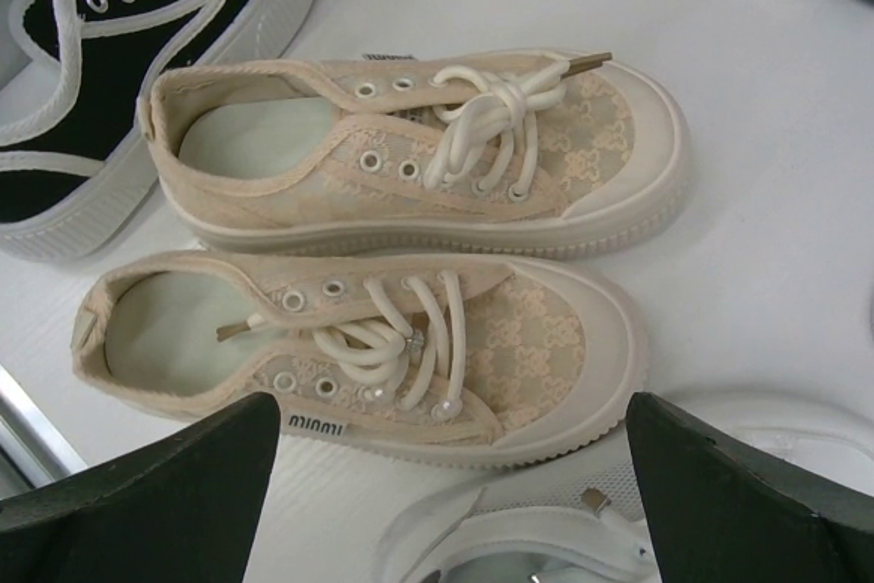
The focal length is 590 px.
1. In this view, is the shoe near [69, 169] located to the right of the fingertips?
Nope
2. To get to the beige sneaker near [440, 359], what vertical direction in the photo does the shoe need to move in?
down
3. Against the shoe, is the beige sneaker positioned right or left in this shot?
right
